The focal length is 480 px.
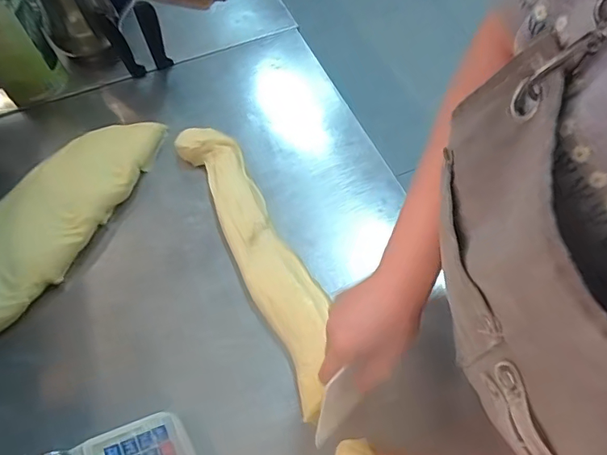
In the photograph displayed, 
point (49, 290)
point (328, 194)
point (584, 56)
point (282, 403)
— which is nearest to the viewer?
point (584, 56)

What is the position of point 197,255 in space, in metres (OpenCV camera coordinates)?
(-0.143, 0.038, 0.655)

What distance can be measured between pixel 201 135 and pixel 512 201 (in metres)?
0.550

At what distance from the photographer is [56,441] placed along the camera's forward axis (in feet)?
1.779

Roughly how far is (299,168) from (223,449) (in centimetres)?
39.3

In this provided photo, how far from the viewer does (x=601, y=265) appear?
0.213 meters

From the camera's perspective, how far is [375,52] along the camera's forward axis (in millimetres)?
2007

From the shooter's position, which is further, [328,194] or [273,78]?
[273,78]

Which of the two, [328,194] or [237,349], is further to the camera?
[328,194]

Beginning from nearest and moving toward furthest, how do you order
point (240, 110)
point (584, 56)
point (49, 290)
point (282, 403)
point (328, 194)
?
point (584, 56), point (282, 403), point (49, 290), point (328, 194), point (240, 110)

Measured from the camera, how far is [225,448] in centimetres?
53.0

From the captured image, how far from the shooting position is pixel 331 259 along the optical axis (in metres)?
0.644

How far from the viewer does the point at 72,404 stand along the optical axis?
560 mm

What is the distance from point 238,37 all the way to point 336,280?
484mm

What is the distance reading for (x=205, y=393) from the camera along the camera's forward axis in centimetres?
56.5

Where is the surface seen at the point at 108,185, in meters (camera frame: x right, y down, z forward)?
(-0.269, -0.059, 0.676)

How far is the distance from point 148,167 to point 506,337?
0.598 m

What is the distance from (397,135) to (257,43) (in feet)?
4.247

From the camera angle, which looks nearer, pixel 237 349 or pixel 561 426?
pixel 561 426

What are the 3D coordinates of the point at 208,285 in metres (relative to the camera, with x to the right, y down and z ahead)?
(-0.124, 0.077, 0.634)

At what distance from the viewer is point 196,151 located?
0.697 meters

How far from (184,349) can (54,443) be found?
6.50 inches

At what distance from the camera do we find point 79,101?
0.799m
